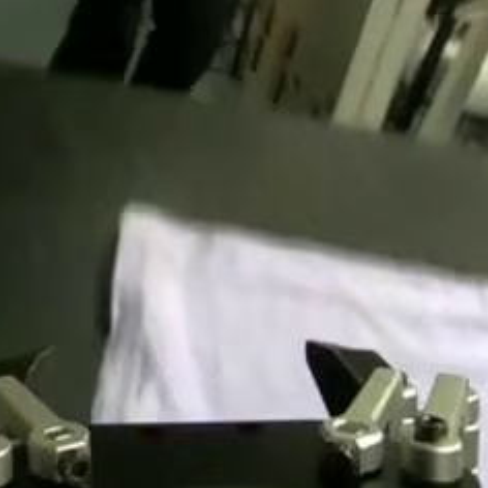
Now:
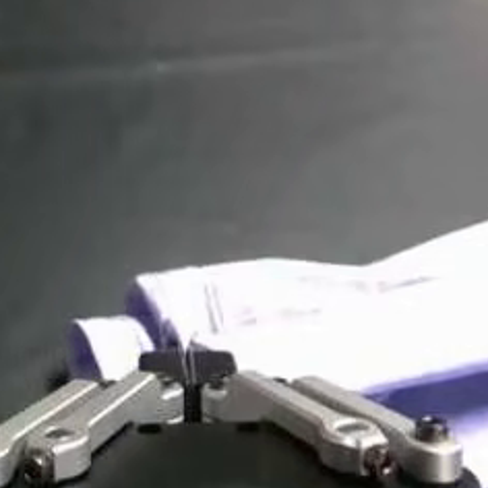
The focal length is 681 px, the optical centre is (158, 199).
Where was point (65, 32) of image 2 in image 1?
[135, 178]
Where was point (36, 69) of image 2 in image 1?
[101, 206]
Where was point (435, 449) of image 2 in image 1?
on the gripper
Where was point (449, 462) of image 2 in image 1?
on the gripper
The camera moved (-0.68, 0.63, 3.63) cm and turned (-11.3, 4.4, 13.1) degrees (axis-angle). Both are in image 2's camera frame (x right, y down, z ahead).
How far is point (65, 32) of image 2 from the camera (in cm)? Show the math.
Match in image 1: (135, 178)
Lens distortion: small
Without the rotation = (135, 178) rotated by (11.3, -4.4, -13.1) degrees = (61, 54)
Parallax in y = 54 - 32 = 22 px
Pixels from centre = 54 - 199 = -145 px
Depth = (focal length · move down - pixels from centre · move ahead) / parallax = (681 · 0.63 - (-145) · 3.63) / 22 = (429.03 - (-526.35)) / 22 = 955.38 / 22 = 43.4 cm
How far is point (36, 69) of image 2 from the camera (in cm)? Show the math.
Match in image 1: (101, 206)
Lens distortion: small
Without the rotation = (101, 206) rotated by (11.3, -4.4, -13.1) degrees = (34, 90)
Parallax in y = 90 - 69 = 21 px
Pixels from centre = 90 - 199 = -109 px
Depth = (focal length · move down - pixels from centre · move ahead) / parallax = (681 · 0.63 - (-109) · 3.63) / 21 = (429.03 - (-395.67)) / 21 = 824.7 / 21 = 39.3 cm
